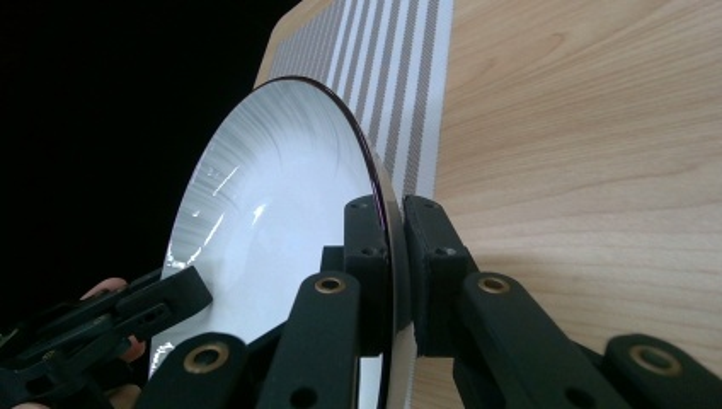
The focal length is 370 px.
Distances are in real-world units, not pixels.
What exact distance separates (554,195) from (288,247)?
13.3 cm

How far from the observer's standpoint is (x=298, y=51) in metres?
0.471

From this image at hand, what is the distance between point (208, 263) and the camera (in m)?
0.209

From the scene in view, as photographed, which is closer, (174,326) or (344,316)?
(344,316)

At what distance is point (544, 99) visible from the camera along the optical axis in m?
0.206

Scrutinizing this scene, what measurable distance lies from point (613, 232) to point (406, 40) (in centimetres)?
23.1

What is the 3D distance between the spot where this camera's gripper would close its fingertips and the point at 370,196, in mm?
11

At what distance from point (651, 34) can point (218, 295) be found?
257mm

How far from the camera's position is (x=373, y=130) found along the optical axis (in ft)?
0.998

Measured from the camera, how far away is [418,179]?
251 mm

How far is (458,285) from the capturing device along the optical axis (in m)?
0.075

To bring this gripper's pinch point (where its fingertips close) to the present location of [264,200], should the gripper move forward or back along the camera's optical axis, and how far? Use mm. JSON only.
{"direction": "forward", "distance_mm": 80}

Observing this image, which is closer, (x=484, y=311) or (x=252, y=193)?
(x=484, y=311)

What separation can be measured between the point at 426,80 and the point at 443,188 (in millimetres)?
96

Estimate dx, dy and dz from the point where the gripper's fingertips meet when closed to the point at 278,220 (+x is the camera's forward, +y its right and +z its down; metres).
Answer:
(0.072, -0.050, 0.002)

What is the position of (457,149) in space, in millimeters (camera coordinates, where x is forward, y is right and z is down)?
(237, 62, -35)

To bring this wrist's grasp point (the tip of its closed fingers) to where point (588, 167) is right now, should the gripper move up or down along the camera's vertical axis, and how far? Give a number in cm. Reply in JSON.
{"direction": "up", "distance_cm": 2.4}

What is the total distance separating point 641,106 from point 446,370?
158mm

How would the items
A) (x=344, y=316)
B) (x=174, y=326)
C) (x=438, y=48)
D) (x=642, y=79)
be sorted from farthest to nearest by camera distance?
(x=438, y=48) → (x=174, y=326) → (x=642, y=79) → (x=344, y=316)

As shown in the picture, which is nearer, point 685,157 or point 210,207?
point 685,157

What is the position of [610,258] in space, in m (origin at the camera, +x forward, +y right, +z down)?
(0.158, 0.107, 0.023)

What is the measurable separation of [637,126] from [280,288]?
0.182 m

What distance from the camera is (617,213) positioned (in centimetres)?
16.2

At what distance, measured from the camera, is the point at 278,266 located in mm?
180

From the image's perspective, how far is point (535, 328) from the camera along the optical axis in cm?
5.9

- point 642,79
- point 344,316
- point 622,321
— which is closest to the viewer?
point 344,316

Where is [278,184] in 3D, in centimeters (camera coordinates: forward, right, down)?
(18.7, -4.1, -1.0)
